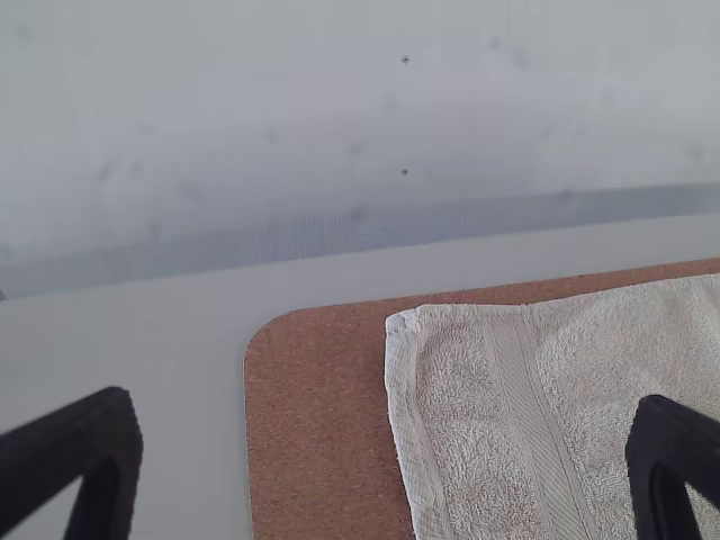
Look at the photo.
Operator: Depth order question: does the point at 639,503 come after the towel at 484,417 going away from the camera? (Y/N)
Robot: N
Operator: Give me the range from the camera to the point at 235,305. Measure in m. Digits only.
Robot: 0.386
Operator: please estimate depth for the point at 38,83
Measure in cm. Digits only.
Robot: 53.8
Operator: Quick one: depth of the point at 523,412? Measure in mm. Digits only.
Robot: 327
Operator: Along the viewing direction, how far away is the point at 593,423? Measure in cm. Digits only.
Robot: 31.9
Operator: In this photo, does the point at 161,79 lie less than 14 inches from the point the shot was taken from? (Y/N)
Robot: N
